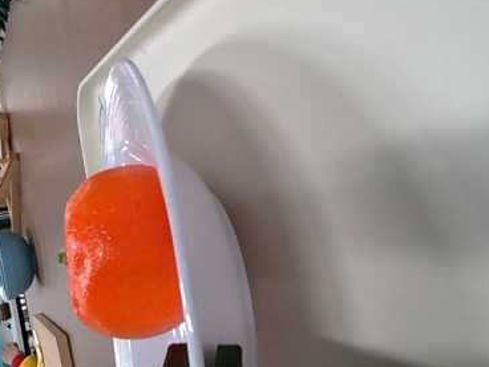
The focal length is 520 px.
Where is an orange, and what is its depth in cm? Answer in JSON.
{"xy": [120, 251], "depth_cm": 18.6}
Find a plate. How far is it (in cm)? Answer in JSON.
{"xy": [211, 269], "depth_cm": 16.3}
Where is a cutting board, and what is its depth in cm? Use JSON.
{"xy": [52, 341], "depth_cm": 77.1}
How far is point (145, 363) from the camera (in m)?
0.29
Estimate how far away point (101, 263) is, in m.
0.19
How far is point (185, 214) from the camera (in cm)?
16.2
